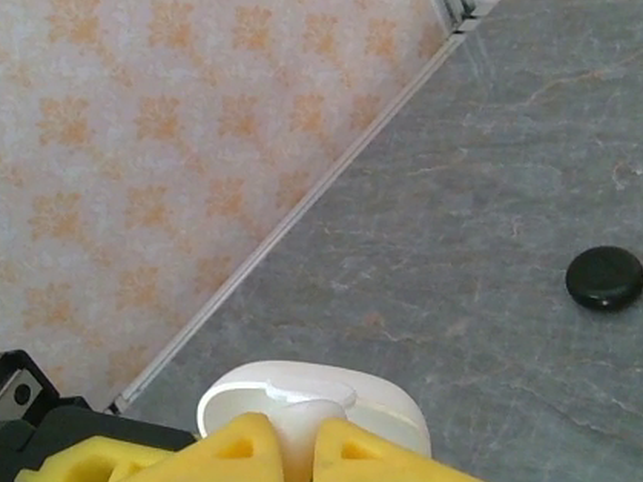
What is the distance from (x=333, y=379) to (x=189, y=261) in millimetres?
595

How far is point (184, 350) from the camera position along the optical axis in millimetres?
606

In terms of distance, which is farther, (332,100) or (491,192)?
(332,100)

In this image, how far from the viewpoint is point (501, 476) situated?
1.251 ft

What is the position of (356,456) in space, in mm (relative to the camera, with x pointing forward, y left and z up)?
(82, -5, -29)

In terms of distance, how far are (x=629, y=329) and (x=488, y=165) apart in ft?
0.694

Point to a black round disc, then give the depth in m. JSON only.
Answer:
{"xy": [603, 278], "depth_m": 0.412}

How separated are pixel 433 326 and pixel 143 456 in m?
0.364

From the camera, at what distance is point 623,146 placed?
49.8 centimetres

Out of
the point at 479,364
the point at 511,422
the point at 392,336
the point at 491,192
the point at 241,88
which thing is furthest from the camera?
the point at 241,88

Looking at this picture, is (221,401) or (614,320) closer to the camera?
(221,401)

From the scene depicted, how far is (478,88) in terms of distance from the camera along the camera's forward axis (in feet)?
2.109

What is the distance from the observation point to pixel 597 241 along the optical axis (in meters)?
0.454

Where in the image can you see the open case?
(319, 396)

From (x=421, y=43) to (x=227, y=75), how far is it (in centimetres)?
29.0

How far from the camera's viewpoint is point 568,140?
1.745 ft

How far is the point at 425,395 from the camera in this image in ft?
1.450

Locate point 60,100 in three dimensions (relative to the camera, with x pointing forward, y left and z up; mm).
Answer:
(553, 246, 133)

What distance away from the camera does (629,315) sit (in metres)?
0.406
